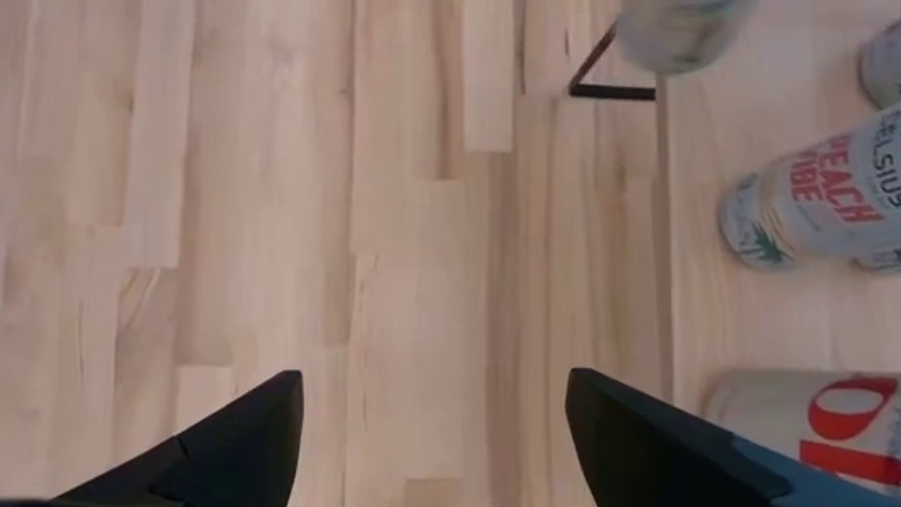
Q1. find the forward offset of the red-and-silver cola can located at (833, 417) from the fingertips along the gripper's pointing direction
No need to be exact.
A1. 0.08 m

Q2. to reach the white canned beverage located at (826, 205) the gripper should move how much each direction in its frame
No need to be exact.
A2. 0.17 m to the right, 0.01 m up and 0.13 m forward

Q3. Is the red-and-silver cola can located at (833, 417) higher or lower than the gripper's aim point in the wrist camera, and by what distance? No need to be exact.
A3. 0.06 m down

Q4. The red-and-silver cola can located at (833, 417) sideways from the fingers: how far? No need to be exact.
A4. 0.16 m to the right

